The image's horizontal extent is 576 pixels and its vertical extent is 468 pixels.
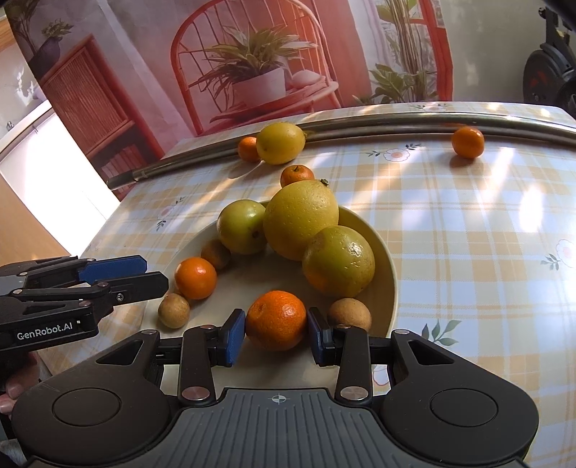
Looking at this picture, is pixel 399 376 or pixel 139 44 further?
pixel 139 44

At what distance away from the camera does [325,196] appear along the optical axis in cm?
18.4

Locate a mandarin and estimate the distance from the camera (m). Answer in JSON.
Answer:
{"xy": [276, 319], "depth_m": 0.128}

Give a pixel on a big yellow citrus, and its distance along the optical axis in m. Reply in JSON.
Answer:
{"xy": [301, 220], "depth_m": 0.182}

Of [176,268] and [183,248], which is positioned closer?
[176,268]

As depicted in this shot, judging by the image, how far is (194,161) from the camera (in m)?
0.434

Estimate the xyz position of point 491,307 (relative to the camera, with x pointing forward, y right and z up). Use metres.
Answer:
(0.134, 0.144, -0.037)

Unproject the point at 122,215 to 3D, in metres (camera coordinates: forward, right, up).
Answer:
(0.432, -0.281, 0.066)

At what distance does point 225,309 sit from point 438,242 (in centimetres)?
17.8

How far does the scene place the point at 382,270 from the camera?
0.525 feet

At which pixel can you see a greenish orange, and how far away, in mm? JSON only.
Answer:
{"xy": [338, 265], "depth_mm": 156}

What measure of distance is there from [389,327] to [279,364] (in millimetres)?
75

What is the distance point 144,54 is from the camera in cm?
46.4

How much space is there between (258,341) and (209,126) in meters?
0.674

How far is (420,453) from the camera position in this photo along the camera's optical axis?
0.116 ft

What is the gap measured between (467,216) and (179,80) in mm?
675

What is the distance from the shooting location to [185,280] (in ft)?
0.678

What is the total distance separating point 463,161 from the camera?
227mm

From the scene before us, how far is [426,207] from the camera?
0.686 feet

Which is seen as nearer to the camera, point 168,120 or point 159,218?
point 159,218

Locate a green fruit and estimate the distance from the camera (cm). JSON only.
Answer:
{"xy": [242, 226], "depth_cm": 21.1}
